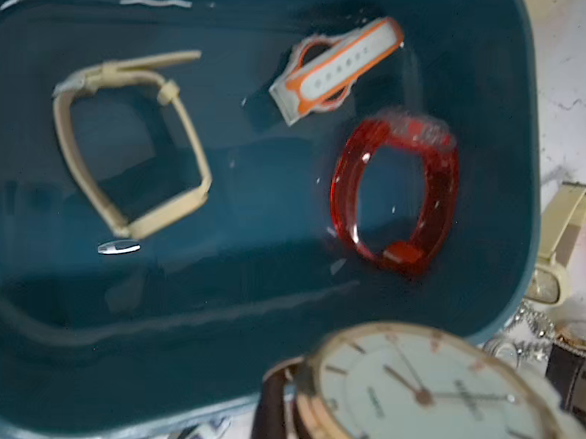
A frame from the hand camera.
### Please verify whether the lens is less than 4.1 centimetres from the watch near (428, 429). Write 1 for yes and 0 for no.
0

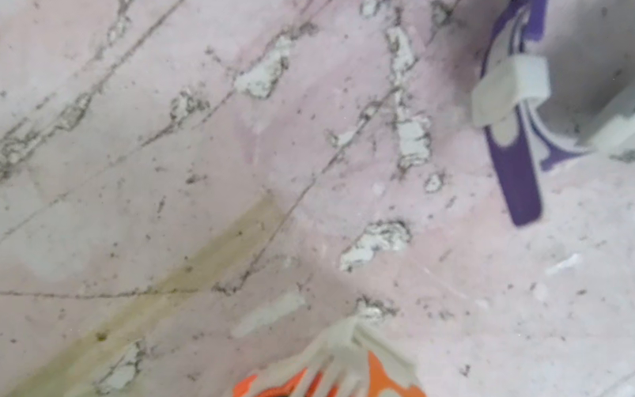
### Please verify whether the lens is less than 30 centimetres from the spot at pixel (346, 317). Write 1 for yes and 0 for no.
1

